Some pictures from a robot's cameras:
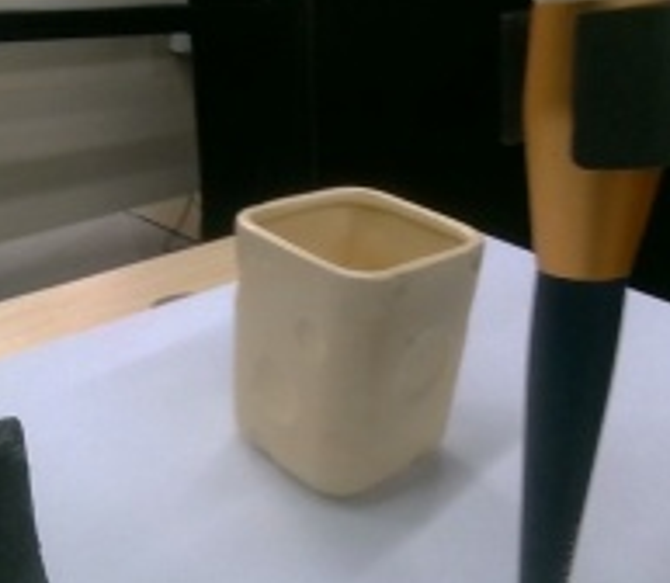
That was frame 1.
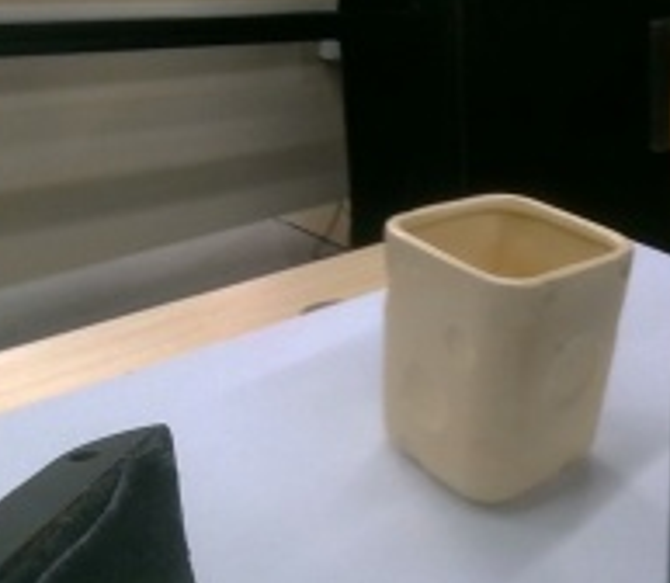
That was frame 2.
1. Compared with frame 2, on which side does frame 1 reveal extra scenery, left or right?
right
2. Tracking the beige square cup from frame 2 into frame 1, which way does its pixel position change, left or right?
left
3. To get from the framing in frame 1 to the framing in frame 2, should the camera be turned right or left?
left
